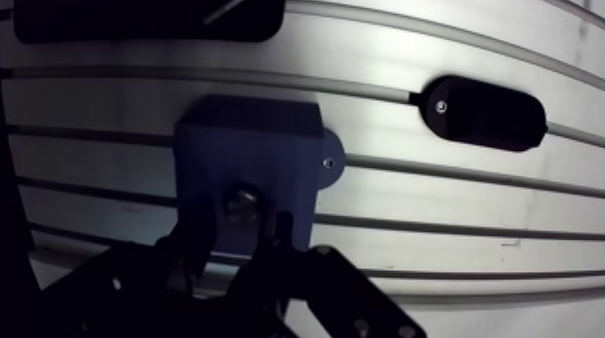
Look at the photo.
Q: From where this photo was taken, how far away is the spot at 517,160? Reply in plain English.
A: Depth: 9.9 inches.
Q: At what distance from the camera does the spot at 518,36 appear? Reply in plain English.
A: That's 8.4 inches.
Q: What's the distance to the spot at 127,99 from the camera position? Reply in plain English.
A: Maybe 9.2 inches.
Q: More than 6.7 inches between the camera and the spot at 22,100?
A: yes
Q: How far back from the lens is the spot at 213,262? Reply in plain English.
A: Maybe 11.5 inches.
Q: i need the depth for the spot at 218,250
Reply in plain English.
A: 7.5 inches, roughly.
